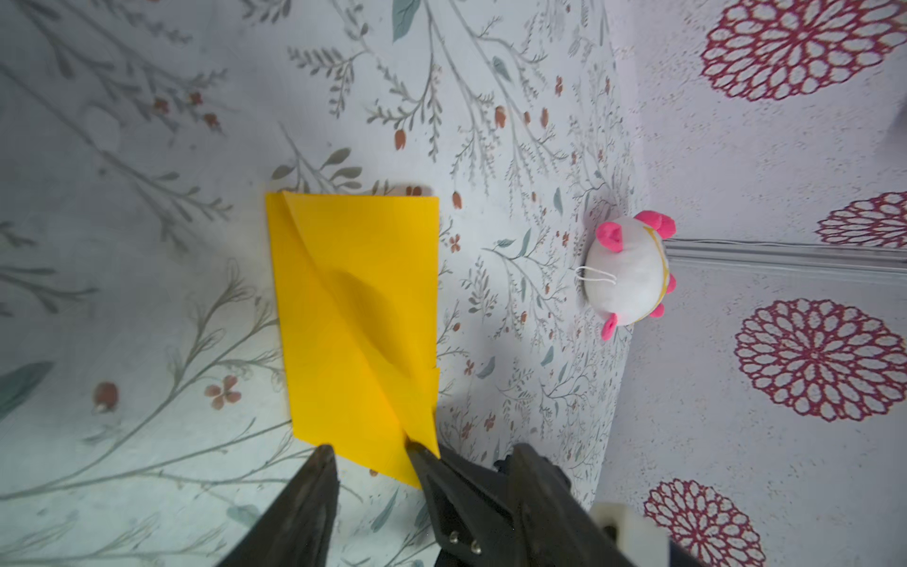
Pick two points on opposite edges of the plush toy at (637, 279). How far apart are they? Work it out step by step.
Physical span ≈ 11.8 cm
Edge pixels: (614, 220), (653, 317)
Apparent span = √((653 - 614)² + (317 - 220)²) = 105 px
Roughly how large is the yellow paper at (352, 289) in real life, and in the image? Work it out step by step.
Physical span ≈ 12.9 cm
Edge pixels: (352, 196), (352, 460)
Apparent span = 460 - 196 = 264 px
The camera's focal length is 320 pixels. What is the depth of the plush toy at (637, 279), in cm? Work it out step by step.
Depth = focal length × physical span / apparent span = 320 × 11.8 / 105 = 36.0 cm
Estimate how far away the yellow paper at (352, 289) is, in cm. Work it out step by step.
Depth = focal length × physical span / apparent span = 320 × 12.9 / 264 = 15.6 cm
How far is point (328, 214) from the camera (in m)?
0.142
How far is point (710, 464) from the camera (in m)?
0.611
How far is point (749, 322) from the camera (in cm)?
64.7
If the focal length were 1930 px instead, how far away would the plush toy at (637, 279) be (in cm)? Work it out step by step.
Depth = focal length × physical span / apparent span = 1930 × 11.8 / 105 = 216.9 cm
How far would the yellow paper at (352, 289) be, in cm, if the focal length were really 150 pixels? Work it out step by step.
Depth = focal length × physical span / apparent span = 150 × 12.9 / 264 = 7.3 cm
